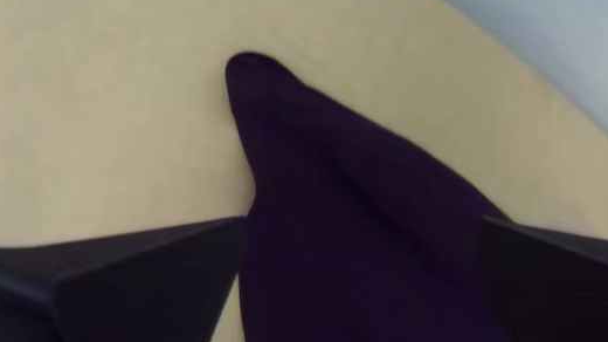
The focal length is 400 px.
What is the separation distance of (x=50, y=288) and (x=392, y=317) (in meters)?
0.296

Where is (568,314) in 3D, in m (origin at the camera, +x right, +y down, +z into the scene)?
(0.048, 0.029, 0.061)

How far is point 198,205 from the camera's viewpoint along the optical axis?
0.904 ft

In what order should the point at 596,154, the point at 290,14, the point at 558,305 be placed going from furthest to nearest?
the point at 596,154
the point at 290,14
the point at 558,305

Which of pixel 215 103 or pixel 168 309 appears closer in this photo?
pixel 168 309

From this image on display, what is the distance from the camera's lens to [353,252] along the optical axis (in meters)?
0.299

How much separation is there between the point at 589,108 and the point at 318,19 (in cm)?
45.4

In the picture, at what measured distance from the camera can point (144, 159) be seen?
266 millimetres

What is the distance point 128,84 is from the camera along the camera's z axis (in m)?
0.266

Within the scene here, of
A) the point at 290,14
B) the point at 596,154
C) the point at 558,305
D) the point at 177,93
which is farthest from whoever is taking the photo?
the point at 596,154

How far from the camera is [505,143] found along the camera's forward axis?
389mm

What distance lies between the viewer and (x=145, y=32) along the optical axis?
0.273m

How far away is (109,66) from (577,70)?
53.6 centimetres

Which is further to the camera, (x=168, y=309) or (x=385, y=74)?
(x=385, y=74)

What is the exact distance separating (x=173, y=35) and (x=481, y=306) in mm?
342

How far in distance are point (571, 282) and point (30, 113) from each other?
12.09 inches

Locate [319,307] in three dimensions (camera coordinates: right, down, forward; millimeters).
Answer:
(10, 102, 290)

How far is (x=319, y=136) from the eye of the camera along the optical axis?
0.289 m

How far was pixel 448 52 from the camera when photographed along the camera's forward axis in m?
0.375

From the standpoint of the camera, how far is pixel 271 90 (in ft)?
0.949

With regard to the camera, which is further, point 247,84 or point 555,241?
point 247,84

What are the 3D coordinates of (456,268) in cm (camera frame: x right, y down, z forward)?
(12.5, 8.5, 31.5)

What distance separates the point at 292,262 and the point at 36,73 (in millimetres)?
233
